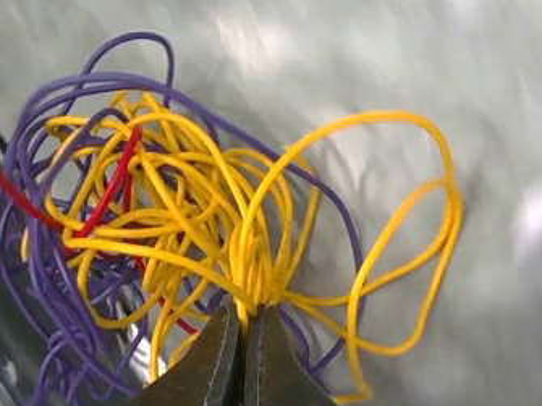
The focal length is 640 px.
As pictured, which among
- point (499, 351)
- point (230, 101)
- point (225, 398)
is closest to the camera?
point (225, 398)

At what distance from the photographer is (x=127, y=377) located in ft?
0.689

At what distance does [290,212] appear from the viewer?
0.566 ft

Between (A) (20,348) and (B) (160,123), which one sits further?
(A) (20,348)

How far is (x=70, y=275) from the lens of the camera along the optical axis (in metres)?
0.185

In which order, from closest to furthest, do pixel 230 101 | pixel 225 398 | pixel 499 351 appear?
pixel 225 398, pixel 499 351, pixel 230 101

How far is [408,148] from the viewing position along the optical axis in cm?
16.8

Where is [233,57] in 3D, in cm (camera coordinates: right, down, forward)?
(-1.1, -4.2, 18.6)

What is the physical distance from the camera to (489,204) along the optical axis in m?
0.160

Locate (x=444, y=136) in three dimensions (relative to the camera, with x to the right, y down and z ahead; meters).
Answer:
(0.044, -0.017, 0.164)

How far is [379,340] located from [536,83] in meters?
0.078

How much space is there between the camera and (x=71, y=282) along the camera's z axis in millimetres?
184

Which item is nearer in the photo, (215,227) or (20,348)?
(215,227)

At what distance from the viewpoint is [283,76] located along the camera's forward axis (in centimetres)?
18.0

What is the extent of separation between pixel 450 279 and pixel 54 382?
144mm

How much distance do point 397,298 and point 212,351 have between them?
76 millimetres

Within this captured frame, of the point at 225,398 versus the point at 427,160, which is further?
the point at 427,160

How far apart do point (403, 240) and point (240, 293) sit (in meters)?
0.052

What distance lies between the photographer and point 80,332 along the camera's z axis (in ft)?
0.671

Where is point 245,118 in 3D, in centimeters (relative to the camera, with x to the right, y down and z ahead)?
(-0.7, -2.4, 18.6)

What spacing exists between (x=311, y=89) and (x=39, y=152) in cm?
9.7

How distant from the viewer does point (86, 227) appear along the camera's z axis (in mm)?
163

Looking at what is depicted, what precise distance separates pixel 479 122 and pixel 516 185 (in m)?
0.018
